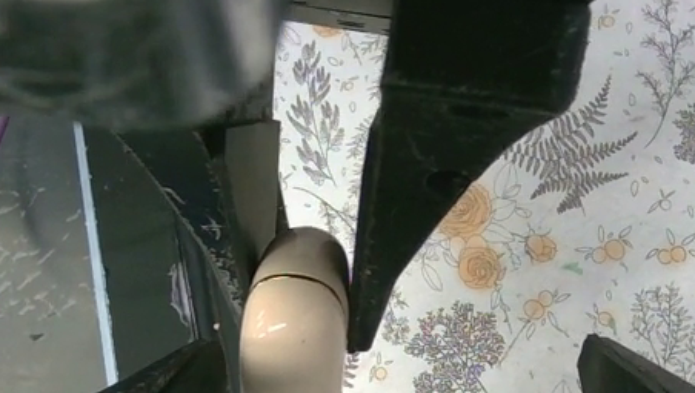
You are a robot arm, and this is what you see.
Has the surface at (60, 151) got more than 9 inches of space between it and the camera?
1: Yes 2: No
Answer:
1
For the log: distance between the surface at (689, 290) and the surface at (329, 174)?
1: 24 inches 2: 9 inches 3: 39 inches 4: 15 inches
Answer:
2
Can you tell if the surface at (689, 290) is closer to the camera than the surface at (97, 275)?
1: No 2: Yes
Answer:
2
